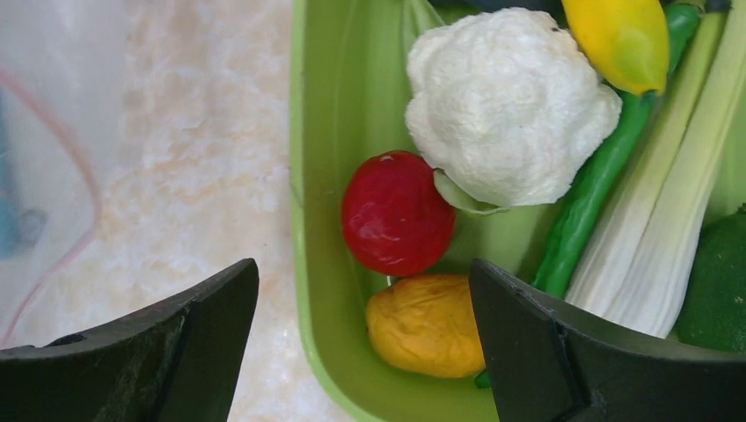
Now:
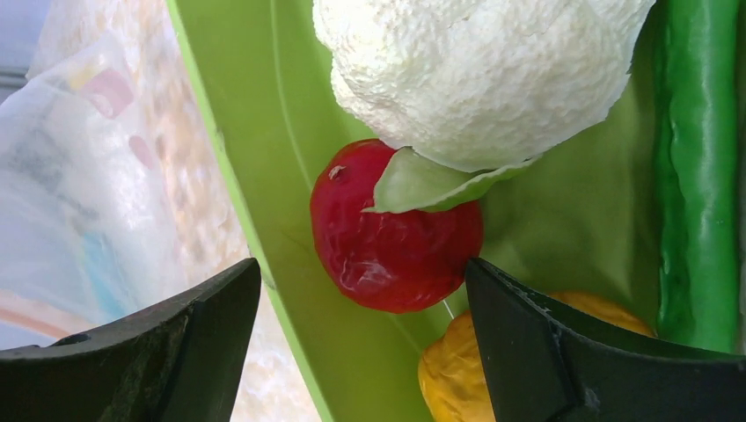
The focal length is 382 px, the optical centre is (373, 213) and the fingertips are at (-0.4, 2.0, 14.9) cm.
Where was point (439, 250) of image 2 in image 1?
[420, 237]
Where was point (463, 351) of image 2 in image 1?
[411, 303]
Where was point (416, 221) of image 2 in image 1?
[415, 213]
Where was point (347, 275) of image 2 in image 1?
[356, 225]
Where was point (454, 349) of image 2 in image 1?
[404, 301]
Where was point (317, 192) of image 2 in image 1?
[367, 165]
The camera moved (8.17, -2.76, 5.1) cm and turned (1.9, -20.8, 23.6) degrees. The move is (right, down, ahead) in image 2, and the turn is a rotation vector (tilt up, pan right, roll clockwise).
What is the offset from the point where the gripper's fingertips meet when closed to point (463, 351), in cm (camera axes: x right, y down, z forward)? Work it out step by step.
In image 1: (411, 303)
Lens distortion: small
Without the rotation = (411, 303) rotated by (-1.9, 20.8, -23.6) degrees = (603, 272)
Shift in x = 603 − 463 = 140 px
Pixels from centre = 603 − 373 = 230 px
Depth = (focal length × move right − pixels from centre × move ahead) / shift = (382 × 8.17 − 230 × 5.1) / 140 = (3120.94 − 1173) / 140 = 1947.94 / 140 = 13.9 cm
Right of the camera = (x − centre x) × depth / focal length = (463 − 373) × 13.9 / 382 = 3.3 cm
Down from the camera = (y − centre y) × depth / focal length = (351 − 213) × 13.9 / 382 = 5.0 cm
Offset = (right, down, depth) − fingertips = (3.3, 5.0, 13.9) − (-0.4, 2.0, 14.9) = (3.7, 3.0, -1.0) cm
Would the fingertips close on that exact spot? maybe
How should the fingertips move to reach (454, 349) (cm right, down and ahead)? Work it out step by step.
In image 1: (404, 301)
Lens distortion: small
Without the rotation = (404, 301) rotated by (-1.9, 20.8, -23.6) degrees = (593, 272)
Shift in x = 593 − 454 = 139 px
Pixels from centre = 593 − 373 = 220 px
Depth = (focal length × move right − pixels from centre × move ahead) / shift = (382 × 8.17 − 220 × 5.1) / 139 = (3120.94 − 1122) / 139 = 1998.94 / 139 = 14.4 cm
Right of the camera = (x − centre x) × depth / focal length = (454 − 373) × 14.4 / 382 = 3.1 cm
Down from the camera = (y − centre y) × depth / focal length = (349 − 213) × 14.4 / 382 = 5.1 cm
Offset = (right, down, depth) − fingertips = (3.1, 5.1, 14.4) − (-0.4, 2.0, 14.9) = (3.5, 3.1, -0.5) cm
Would the fingertips close on that exact spot? maybe
